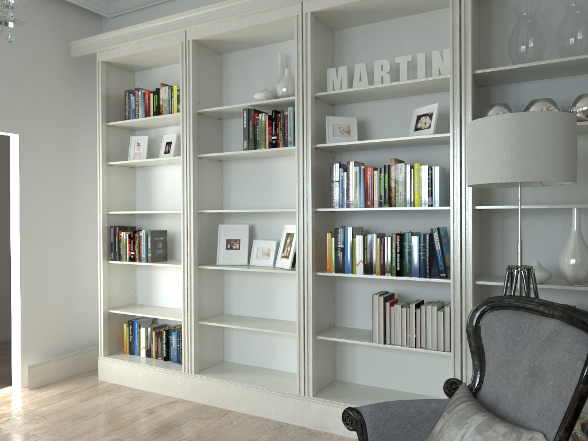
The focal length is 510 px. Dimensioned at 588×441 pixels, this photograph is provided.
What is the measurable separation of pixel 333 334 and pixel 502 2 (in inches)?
89.1

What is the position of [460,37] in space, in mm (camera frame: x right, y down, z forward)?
(903, -994, 2767)

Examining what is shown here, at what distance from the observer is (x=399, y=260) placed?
3.00m

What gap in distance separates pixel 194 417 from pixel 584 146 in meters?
2.91

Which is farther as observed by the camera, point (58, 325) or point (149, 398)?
point (58, 325)

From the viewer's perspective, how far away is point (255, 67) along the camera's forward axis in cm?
387

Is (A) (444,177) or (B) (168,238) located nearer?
(A) (444,177)

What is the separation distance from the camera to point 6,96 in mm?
3921

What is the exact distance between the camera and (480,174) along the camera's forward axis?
208cm

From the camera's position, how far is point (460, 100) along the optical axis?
9.07 ft

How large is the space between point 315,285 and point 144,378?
1.66m

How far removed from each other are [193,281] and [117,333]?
1.13m

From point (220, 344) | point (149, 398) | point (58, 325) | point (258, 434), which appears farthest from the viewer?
point (58, 325)

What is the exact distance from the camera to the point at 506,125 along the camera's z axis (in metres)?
1.99

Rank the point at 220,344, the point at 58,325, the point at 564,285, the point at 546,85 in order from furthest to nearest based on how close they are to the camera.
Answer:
the point at 58,325 > the point at 220,344 > the point at 546,85 > the point at 564,285

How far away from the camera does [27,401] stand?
372 cm

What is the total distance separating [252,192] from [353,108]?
100 centimetres

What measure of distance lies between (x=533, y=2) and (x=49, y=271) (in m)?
3.98

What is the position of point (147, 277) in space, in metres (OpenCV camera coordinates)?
(-1.28, 0.50, 4.46)

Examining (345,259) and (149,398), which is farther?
(149,398)

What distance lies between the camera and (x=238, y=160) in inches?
156

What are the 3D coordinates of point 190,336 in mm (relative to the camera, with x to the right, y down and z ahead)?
(-757, 850, 3721)

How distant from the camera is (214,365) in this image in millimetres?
3923
